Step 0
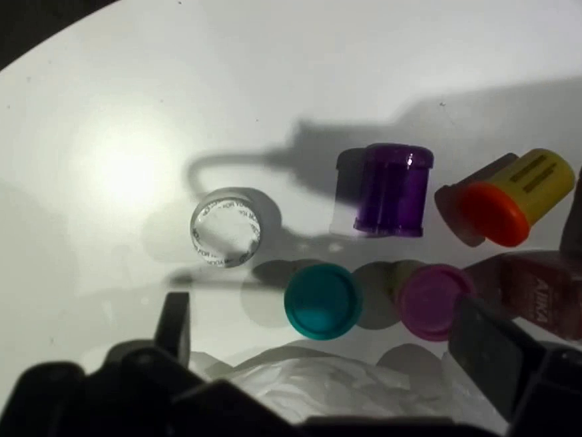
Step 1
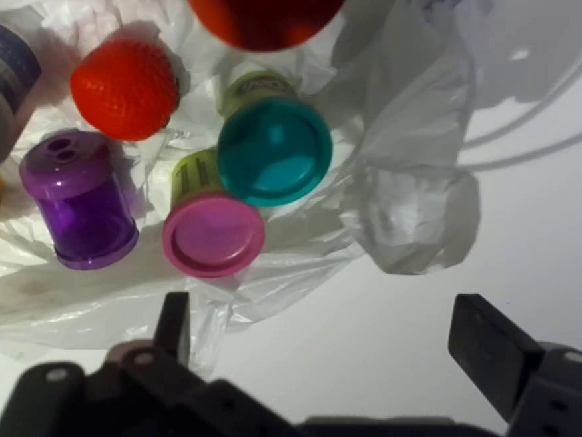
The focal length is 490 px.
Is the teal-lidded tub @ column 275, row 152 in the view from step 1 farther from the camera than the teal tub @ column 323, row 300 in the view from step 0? No
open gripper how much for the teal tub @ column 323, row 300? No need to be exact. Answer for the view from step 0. Around 49 millimeters
